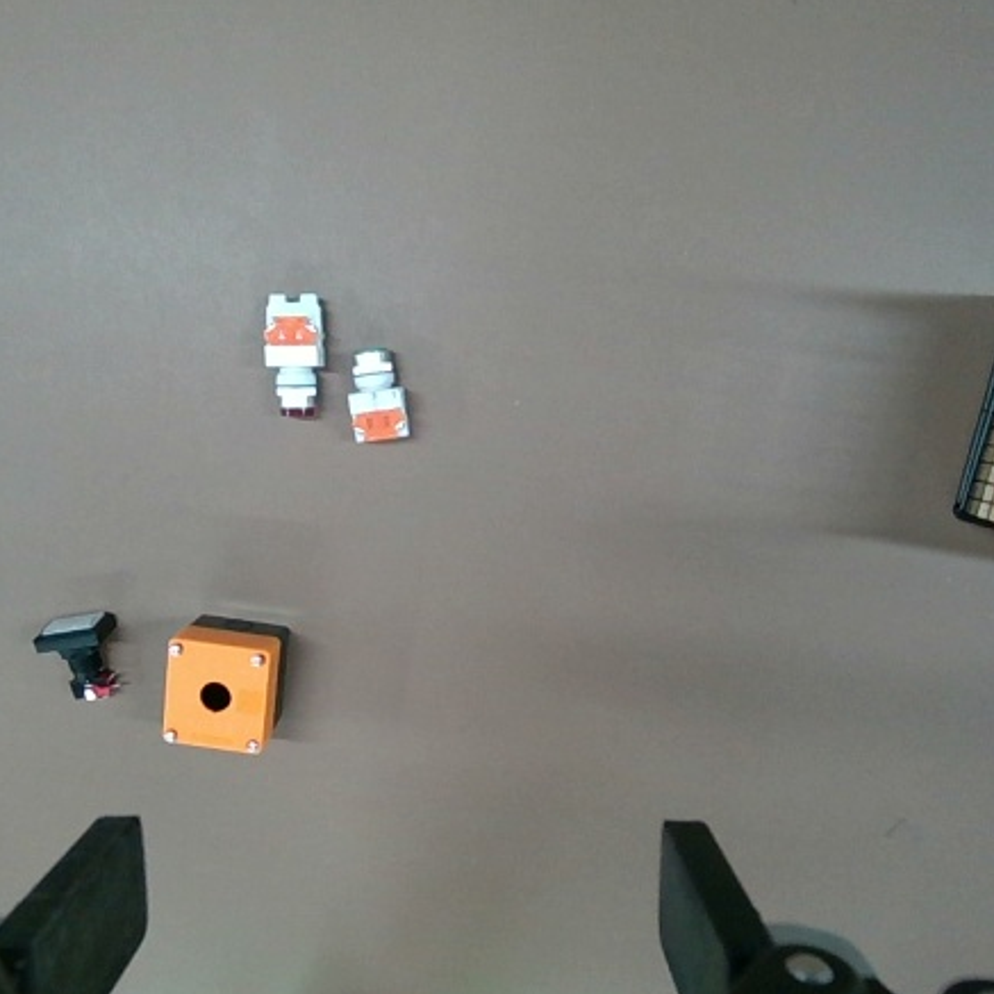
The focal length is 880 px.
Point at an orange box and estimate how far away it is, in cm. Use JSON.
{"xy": [226, 663], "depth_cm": 60.8}
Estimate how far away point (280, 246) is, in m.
0.62
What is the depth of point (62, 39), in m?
0.59
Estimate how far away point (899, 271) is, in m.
0.61
